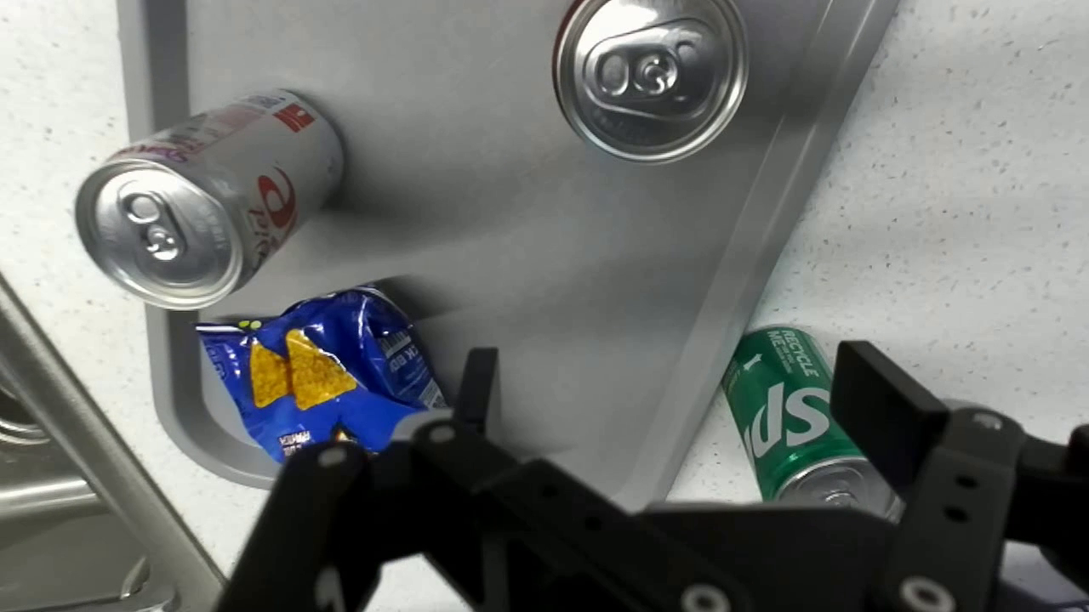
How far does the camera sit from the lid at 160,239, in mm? In this image, the depth of the lid at 160,239 is roughly 204 mm.
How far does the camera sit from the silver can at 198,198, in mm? In this image, the depth of the silver can at 198,198 is roughly 198 mm.
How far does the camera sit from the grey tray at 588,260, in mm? In this image, the depth of the grey tray at 588,260 is roughly 320 mm.
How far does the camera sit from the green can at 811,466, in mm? In this image, the depth of the green can at 811,466 is roughly 249 mm.
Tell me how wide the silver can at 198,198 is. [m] The true width of the silver can at 198,198 is 0.058 m.
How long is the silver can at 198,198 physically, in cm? From one end to the other, the silver can at 198,198 is roughly 10.8 cm.
